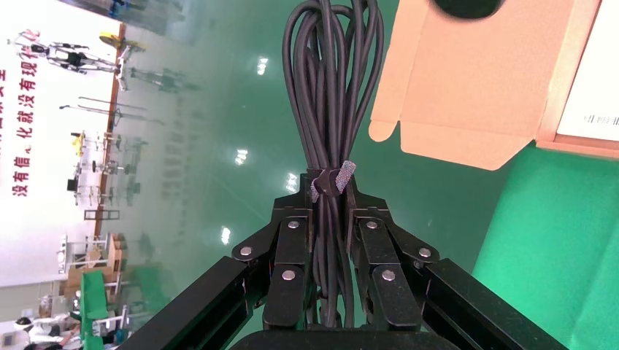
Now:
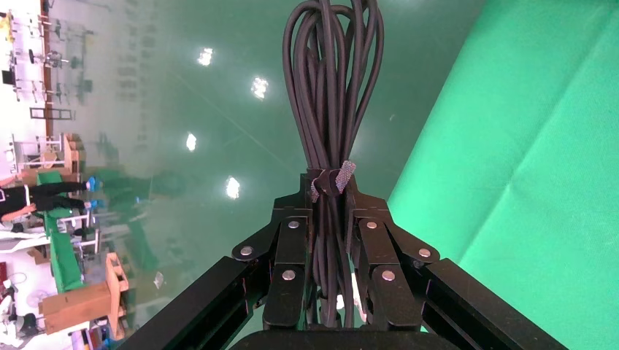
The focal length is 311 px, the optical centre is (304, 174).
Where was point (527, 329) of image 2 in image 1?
on the gripper
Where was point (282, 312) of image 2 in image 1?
on the gripper
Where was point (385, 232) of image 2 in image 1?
on the gripper
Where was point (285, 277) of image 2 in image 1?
on the gripper
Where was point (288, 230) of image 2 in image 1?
on the gripper
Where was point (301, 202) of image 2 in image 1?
on the gripper
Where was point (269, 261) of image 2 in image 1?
on the gripper
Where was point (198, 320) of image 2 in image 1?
on the gripper
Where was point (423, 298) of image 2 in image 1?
on the gripper
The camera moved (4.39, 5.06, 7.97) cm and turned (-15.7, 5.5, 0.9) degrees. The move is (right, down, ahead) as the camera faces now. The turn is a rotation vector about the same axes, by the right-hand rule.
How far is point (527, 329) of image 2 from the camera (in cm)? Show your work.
Same point in image 1: it moves with the camera, so can't triangulate
Estimated depth ≈ 7.7 cm
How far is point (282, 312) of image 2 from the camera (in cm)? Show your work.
Same point in image 1: it moves with the camera, so can't triangulate
Estimated depth ≈ 7.9 cm
